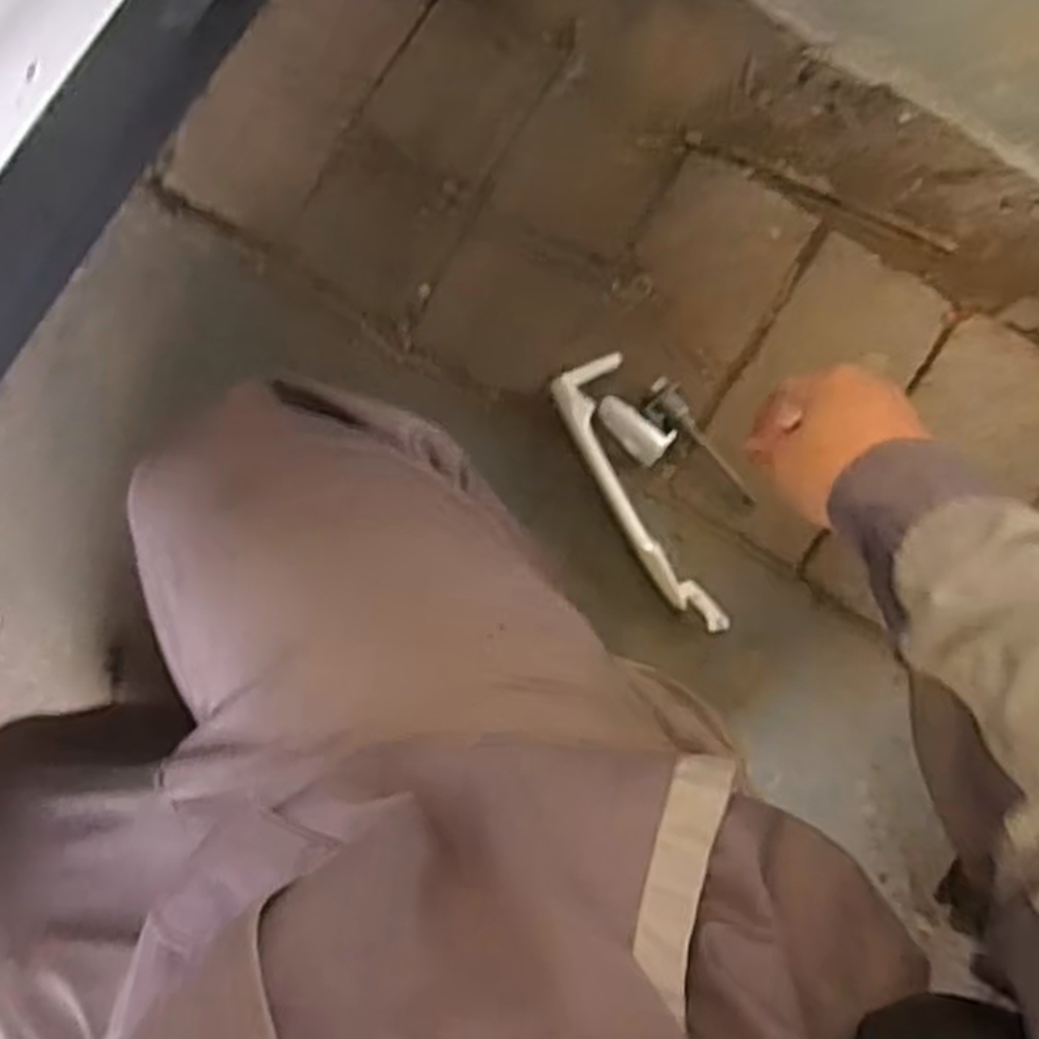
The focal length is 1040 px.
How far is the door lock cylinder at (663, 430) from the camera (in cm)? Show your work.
Opposite edges: (658, 379), (750, 505)
Physical span ≈ 11.4 cm
Span in the image = √((750 - 658)² + (505 - 379)²) = 156 px
Depth = focal length · physical span / span in the image = 1040 · 11.4 / 156 = 76.0 cm
